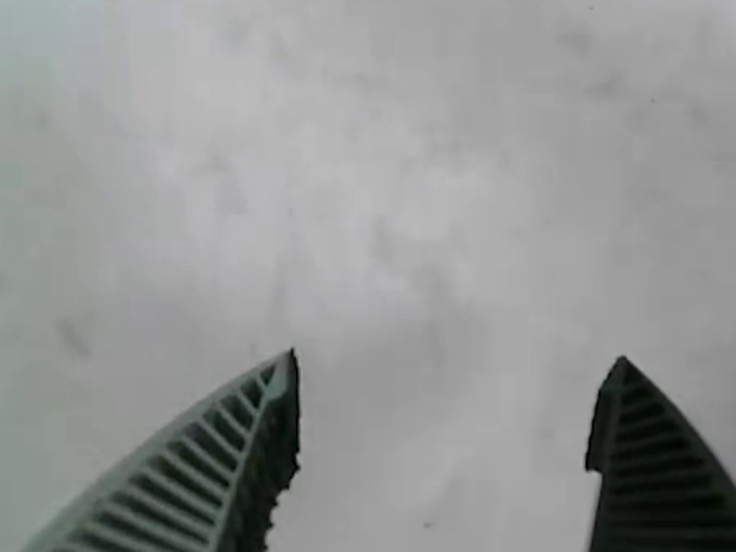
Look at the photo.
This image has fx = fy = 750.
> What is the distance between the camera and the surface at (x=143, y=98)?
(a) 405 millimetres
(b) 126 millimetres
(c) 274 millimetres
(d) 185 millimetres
d
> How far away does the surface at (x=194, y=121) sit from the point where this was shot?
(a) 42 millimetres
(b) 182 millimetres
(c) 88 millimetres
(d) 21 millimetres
b
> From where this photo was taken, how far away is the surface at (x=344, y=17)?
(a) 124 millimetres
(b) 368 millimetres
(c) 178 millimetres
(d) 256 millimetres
c
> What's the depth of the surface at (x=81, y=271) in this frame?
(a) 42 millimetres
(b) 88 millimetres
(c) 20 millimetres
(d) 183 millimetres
d
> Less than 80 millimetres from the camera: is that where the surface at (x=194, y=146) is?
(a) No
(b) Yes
a
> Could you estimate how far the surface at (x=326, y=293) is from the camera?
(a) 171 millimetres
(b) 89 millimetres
a
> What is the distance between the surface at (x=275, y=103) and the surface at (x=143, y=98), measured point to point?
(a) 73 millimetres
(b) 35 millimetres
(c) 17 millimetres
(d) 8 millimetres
b
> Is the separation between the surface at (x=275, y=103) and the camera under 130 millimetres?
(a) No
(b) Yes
a
